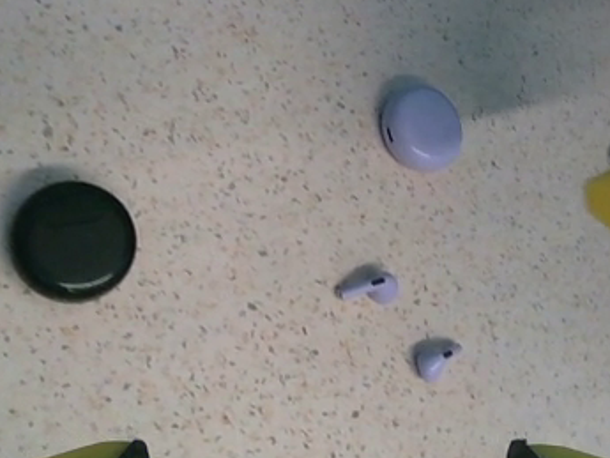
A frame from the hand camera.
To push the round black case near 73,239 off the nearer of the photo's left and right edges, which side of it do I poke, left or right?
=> right
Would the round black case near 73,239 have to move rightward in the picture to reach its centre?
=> yes
